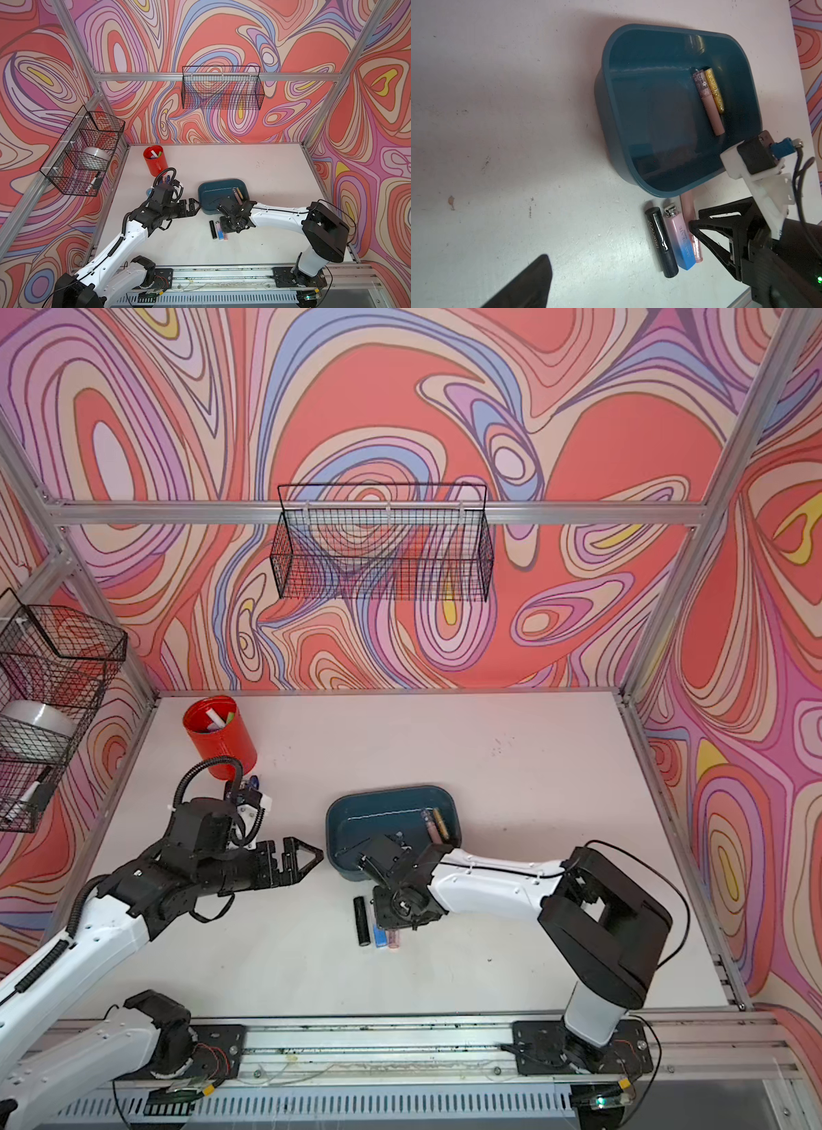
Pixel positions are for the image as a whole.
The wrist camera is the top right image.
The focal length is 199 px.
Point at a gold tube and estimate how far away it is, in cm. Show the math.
Location: (716, 89)
Edges: (707, 69), (723, 113)
Size in pixels = √((723 − 707)² + (113 − 69)²) = 47 px
Physical size ≈ 7.4 cm
Depth = focal length × physical size ÷ size in pixels = 199 × 7.4 ÷ 47 = 31.3 cm
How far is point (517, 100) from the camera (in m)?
0.188
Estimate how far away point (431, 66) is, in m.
0.158
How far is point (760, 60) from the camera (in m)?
0.462
